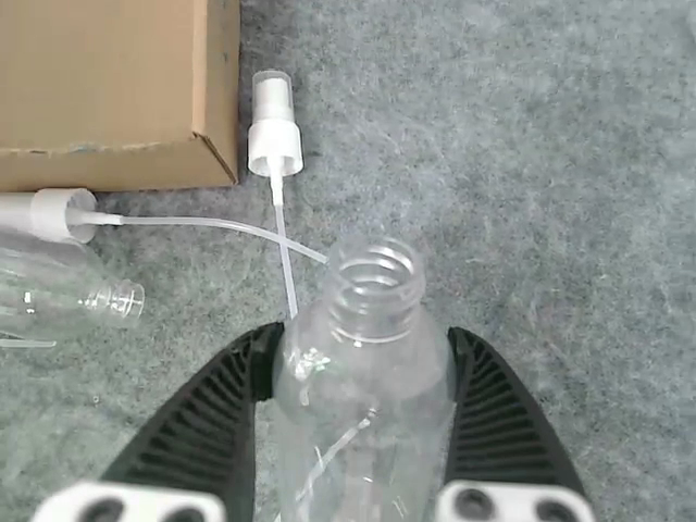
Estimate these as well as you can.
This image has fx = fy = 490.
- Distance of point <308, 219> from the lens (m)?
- 0.226 m
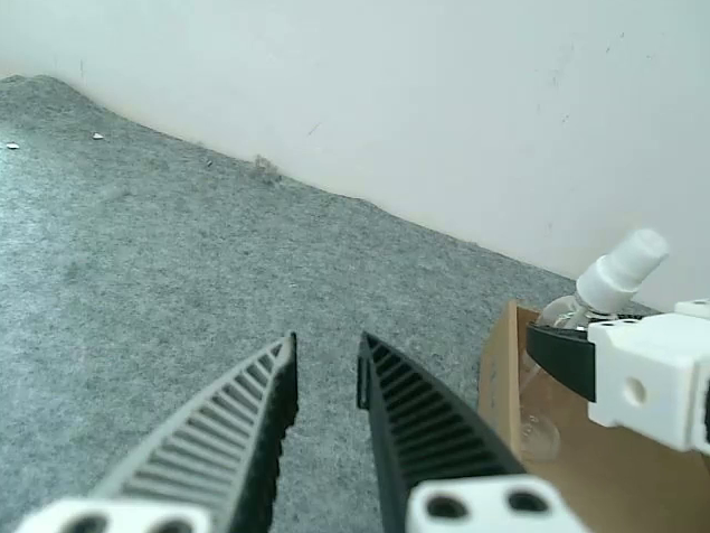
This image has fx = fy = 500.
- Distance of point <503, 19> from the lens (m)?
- 0.404 m
